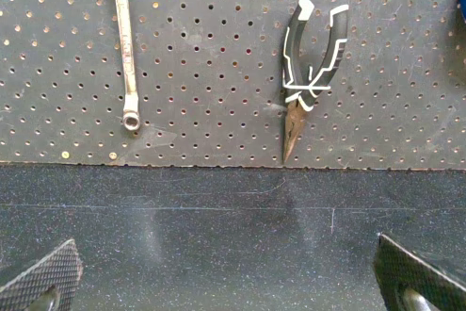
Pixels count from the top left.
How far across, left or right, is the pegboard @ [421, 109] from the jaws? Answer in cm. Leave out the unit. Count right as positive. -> 20.9
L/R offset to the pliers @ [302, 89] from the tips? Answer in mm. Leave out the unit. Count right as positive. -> 63
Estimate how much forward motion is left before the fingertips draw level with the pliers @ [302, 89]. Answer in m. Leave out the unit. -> 0.210
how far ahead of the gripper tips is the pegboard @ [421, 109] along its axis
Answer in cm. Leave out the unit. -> 26.3
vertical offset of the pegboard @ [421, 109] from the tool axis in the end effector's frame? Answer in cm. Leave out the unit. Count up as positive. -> -4.5
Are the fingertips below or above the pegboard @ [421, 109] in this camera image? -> below
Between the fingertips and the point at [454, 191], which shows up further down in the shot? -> the fingertips
